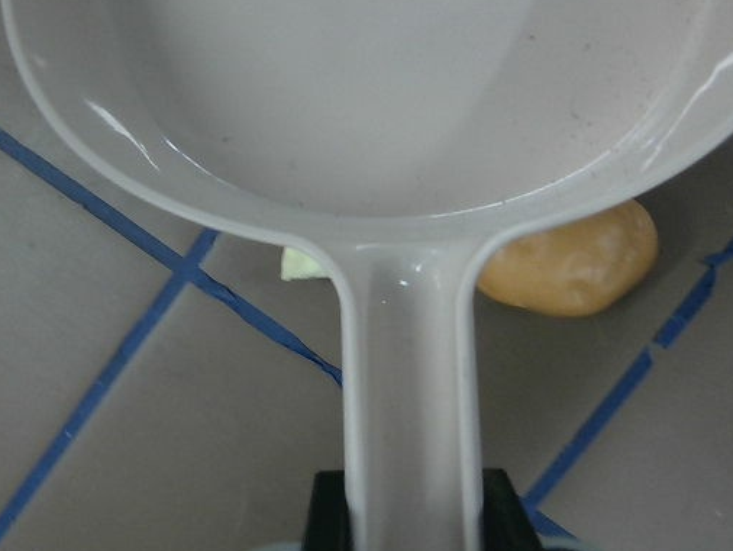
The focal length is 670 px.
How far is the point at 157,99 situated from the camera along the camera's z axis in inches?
8.74

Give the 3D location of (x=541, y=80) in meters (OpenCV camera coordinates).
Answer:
(0.057, -0.063, 0.218)

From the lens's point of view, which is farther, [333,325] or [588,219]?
[333,325]

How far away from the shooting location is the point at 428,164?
0.220 m

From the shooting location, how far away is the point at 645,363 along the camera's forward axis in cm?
37.1

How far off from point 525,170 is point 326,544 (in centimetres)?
13.7

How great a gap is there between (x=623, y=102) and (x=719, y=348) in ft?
0.698

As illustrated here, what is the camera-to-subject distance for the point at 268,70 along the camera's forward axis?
0.224 meters

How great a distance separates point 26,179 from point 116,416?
14.6 centimetres

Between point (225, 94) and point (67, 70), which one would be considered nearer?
point (67, 70)

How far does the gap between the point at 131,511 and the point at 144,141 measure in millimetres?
266

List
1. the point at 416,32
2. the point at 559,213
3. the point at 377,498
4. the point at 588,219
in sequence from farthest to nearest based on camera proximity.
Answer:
the point at 588,219 → the point at 416,32 → the point at 559,213 → the point at 377,498

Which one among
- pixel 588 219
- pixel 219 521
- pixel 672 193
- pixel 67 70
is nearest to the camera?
pixel 67 70

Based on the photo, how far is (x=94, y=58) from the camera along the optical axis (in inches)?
8.37

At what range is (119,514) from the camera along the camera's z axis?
1.303ft

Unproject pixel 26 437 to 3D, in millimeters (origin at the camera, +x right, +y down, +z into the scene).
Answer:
(-201, 95, 396)

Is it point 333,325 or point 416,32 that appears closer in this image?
point 416,32

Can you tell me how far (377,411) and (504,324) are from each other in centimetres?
23.8

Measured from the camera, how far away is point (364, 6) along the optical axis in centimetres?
22.3

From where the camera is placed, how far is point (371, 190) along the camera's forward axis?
0.220 meters

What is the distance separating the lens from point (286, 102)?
22.4 centimetres

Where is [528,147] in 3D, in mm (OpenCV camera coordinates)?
(52, -41, 217)

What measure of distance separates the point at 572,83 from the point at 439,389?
12.2cm
